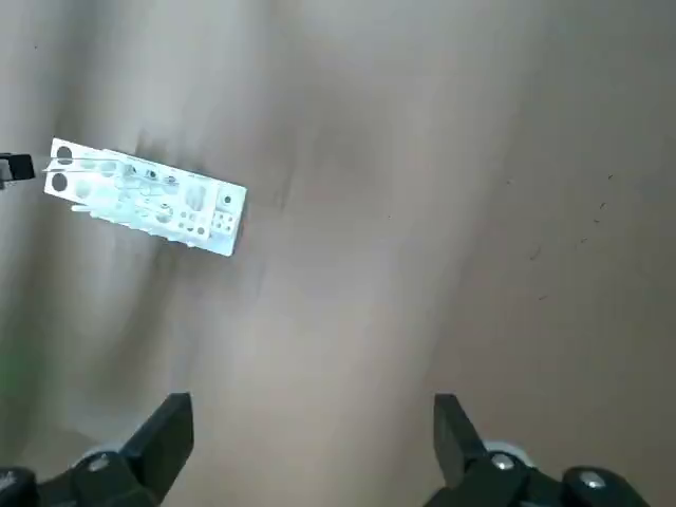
<question>Please tell me whether pixel (x=485, y=463) or pixel (x=563, y=76) is farther from the camera. Format: JSON</question>
<answer>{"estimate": "pixel (x=563, y=76)"}</answer>
<question>From where this photo was taken, how far away is pixel (x=376, y=135) (inches)? Format: JSON</question>
<answer>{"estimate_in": 21.0}</answer>
<question>What distance separates pixel (x=391, y=229) from the camera (inches)? Format: JSON</question>
<answer>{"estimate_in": 21.4}</answer>
<question>Check whether the distance from the camera to pixel (x=416, y=167) exceeds 37 inches. Format: JSON</question>
<answer>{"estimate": false}</answer>
<question>Depth of pixel (x=74, y=276) from the viewer (inches)? Format: JSON</question>
<answer>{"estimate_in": 24.1}</answer>
<question>Along the viewing direction, how far away is pixel (x=312, y=151) (inches)? Format: JSON</question>
<answer>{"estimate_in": 21.5}</answer>
